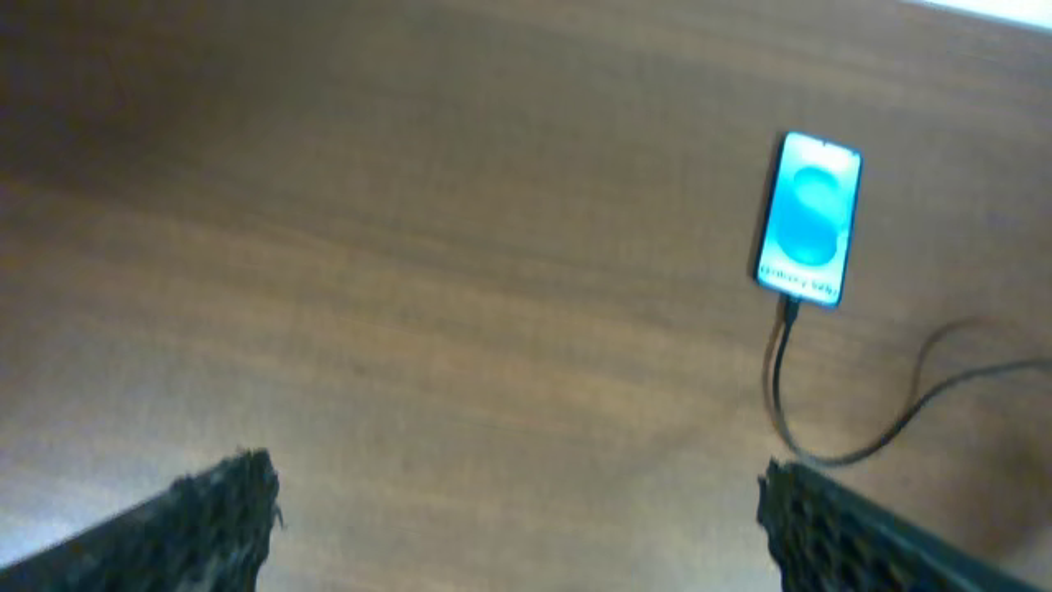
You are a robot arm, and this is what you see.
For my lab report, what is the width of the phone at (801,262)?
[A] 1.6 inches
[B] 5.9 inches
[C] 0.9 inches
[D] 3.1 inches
D
